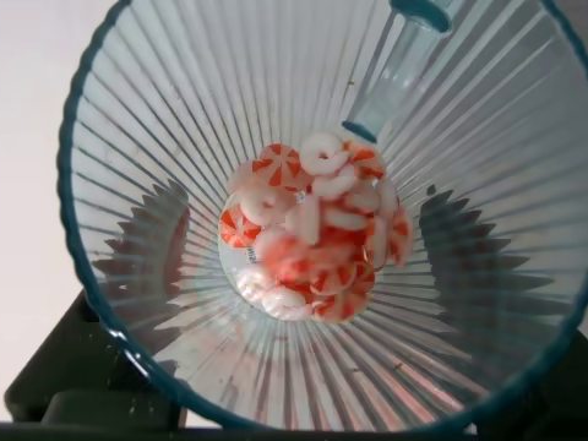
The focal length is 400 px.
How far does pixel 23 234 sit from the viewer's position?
0.331 meters

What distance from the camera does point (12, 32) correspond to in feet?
1.028

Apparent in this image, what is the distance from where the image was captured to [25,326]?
1.117ft

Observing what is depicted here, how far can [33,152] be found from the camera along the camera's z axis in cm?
32.1

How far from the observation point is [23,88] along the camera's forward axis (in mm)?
316

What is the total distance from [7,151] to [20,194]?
3.9 cm

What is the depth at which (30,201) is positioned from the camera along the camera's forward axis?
0.327 meters

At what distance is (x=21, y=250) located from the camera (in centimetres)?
33.3

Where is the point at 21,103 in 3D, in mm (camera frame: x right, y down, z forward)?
(-231, -99, 318)

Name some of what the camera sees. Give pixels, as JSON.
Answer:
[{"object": "ribbed cup", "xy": [337, 221]}]

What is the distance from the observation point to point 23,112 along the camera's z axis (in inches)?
12.55

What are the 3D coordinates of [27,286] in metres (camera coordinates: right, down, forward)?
(-0.238, 0.058, 0.336)
